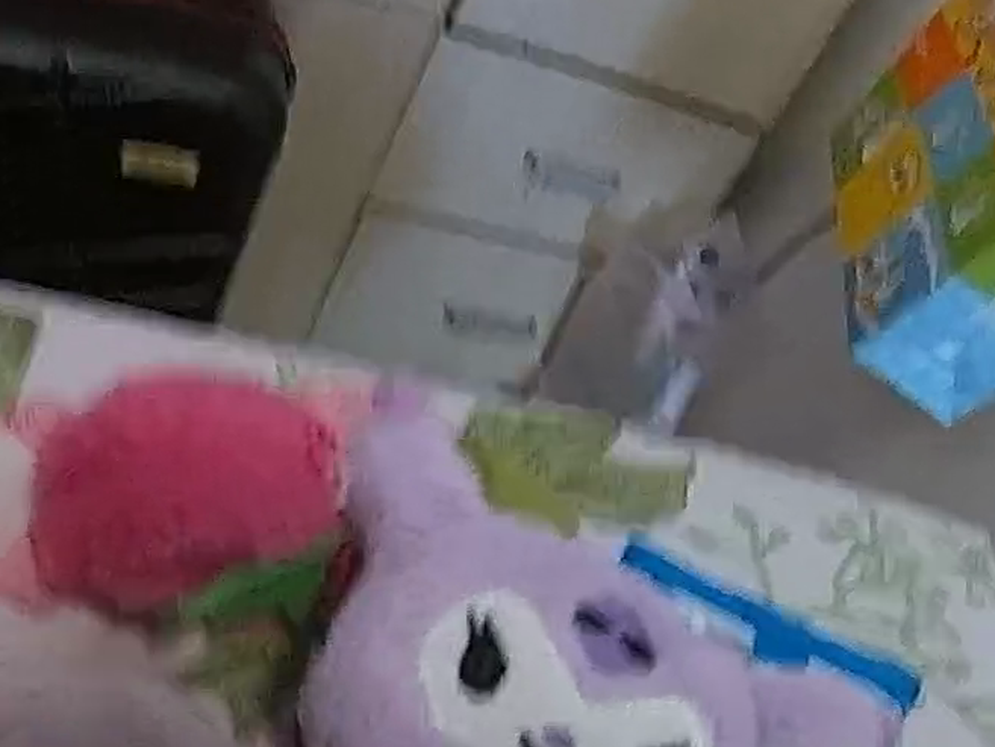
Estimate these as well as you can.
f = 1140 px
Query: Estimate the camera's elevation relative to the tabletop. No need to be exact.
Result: The camera is at 167 mm.
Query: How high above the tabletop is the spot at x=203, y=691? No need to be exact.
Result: Its height is 0 mm.
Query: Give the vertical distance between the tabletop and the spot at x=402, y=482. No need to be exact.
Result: Its height is 46 mm.
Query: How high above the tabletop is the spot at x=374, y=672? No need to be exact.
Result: It's 39 mm up.
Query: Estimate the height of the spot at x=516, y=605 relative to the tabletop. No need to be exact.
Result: Its height is 50 mm.
